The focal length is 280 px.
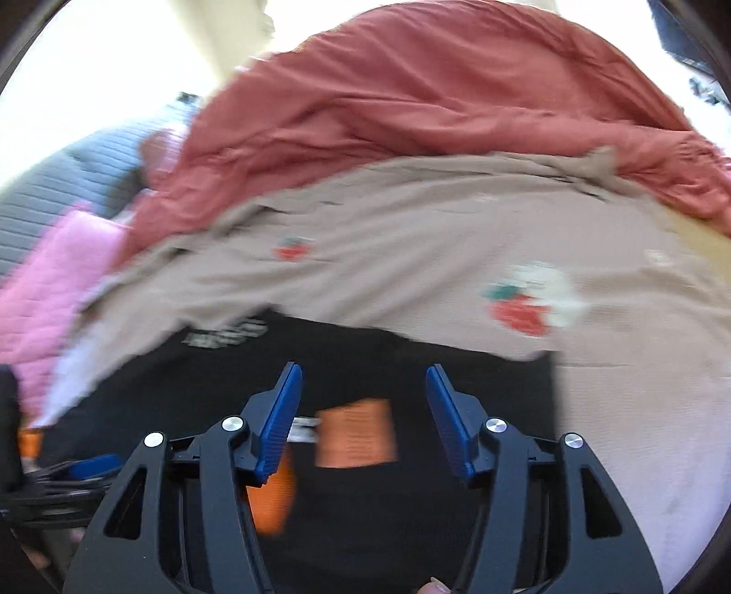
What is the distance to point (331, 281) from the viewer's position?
31.6 centimetres

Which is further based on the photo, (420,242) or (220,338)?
(420,242)

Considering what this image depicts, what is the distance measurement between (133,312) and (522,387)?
1.933ft

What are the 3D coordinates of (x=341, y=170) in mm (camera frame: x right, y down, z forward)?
(-42, -259, 514)

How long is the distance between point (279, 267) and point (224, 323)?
3.95 inches

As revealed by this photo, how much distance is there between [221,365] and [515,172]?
486 mm

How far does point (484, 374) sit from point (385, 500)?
11.0 cm

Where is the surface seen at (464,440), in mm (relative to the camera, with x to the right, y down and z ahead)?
(30, 41, 71)

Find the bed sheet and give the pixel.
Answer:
[616, 366]

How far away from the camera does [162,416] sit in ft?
0.697

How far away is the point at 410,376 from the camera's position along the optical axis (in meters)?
0.201

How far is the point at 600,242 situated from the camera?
0.799ft

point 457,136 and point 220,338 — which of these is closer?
point 220,338

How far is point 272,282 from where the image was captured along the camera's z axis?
0.339m

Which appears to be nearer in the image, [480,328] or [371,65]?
[480,328]

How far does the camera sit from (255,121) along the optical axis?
0.463 meters

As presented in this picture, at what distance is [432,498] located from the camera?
0.423 ft

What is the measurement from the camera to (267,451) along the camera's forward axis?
7.1 cm
